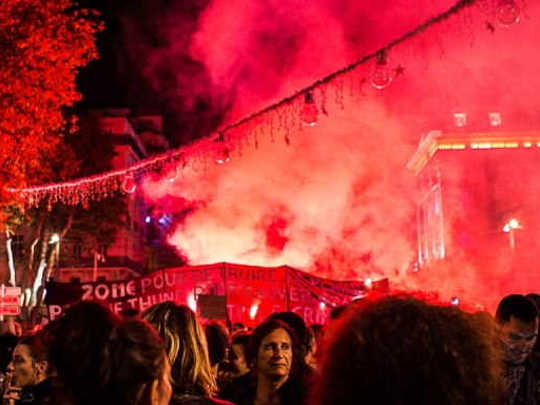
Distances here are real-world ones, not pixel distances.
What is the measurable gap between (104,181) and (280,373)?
13.1 m

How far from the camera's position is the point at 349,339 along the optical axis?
202cm

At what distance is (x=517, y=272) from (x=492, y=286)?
8.23 ft

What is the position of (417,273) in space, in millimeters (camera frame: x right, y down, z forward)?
(15880, 7699, 75732)

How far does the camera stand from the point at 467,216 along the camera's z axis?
67243 millimetres

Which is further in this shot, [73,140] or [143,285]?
[73,140]

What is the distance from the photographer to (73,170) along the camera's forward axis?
2403 centimetres

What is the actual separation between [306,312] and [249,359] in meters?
7.86

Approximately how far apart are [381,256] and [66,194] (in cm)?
6339

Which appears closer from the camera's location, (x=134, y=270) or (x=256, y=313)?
(x=256, y=313)

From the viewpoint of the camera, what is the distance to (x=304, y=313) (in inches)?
516

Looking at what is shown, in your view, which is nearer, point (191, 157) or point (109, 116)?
point (191, 157)

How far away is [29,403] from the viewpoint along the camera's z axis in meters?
5.00

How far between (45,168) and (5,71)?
13.9 ft

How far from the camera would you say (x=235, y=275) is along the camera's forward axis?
1326 cm

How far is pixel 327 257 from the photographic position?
62.1 metres

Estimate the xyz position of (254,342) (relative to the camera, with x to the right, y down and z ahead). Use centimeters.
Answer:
(-12, 105, 522)

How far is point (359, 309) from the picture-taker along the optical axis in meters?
2.12

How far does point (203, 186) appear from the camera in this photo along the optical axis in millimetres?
42382

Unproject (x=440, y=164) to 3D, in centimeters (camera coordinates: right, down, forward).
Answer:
(1704, -386, 7022)

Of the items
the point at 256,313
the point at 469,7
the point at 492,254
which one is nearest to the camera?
the point at 469,7

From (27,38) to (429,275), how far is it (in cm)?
5438

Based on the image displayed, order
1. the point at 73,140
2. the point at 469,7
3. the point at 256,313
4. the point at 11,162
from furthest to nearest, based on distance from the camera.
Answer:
the point at 73,140, the point at 11,162, the point at 256,313, the point at 469,7
